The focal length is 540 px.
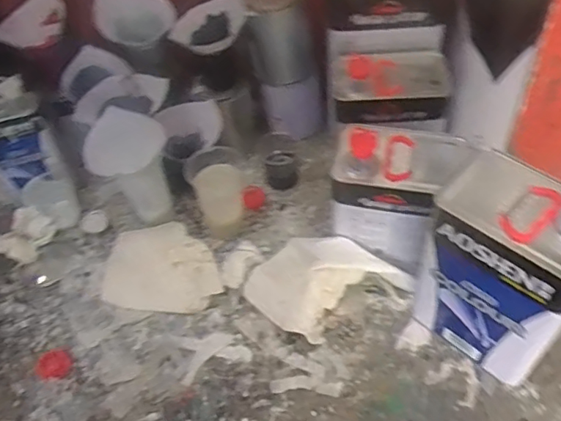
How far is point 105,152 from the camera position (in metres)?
0.778

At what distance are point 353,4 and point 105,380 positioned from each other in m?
0.659

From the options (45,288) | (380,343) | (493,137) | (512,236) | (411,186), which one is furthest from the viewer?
(493,137)

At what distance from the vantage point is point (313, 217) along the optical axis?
91.0cm

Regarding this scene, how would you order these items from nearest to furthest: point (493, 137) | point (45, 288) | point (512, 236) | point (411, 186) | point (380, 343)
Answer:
point (512, 236), point (411, 186), point (380, 343), point (45, 288), point (493, 137)

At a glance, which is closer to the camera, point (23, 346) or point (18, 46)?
point (23, 346)

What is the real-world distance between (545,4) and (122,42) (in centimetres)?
63.6

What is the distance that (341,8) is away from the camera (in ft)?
2.788

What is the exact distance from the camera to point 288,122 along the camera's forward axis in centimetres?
99.4

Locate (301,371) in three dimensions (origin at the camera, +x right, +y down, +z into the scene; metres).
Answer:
(0.029, 0.218, 0.734)

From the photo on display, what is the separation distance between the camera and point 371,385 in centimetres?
71.6

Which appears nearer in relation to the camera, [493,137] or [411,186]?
[411,186]

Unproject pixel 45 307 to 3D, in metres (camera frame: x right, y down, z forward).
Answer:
(-0.352, 0.145, 0.812)

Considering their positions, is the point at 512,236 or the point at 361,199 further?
the point at 361,199

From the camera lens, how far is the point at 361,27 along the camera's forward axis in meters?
0.836

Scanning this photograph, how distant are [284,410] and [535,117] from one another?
677 mm

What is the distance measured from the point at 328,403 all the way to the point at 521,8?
600mm

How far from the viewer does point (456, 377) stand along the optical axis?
71.4 cm

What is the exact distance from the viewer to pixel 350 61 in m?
0.830

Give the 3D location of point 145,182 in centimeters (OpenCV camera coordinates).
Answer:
(-19.4, -4.1, 77.9)

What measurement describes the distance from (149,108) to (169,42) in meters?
0.110

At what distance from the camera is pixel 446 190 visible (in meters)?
0.568

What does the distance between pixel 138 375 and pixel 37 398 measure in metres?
0.139
